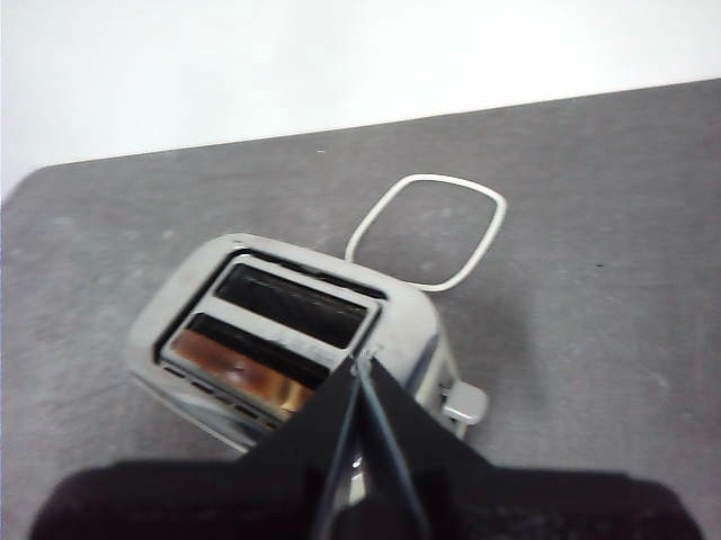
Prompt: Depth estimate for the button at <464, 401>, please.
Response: 0.37 m

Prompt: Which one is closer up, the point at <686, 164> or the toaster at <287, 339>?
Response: the toaster at <287, 339>

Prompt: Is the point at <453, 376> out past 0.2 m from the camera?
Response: yes

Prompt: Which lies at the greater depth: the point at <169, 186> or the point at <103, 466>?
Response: the point at <169, 186>

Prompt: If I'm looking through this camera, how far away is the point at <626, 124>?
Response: 0.65 m

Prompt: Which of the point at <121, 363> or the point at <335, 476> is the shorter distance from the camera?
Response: the point at <335, 476>

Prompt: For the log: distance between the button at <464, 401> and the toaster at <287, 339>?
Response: 0.14 m

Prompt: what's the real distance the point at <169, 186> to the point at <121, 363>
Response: 0.33 m

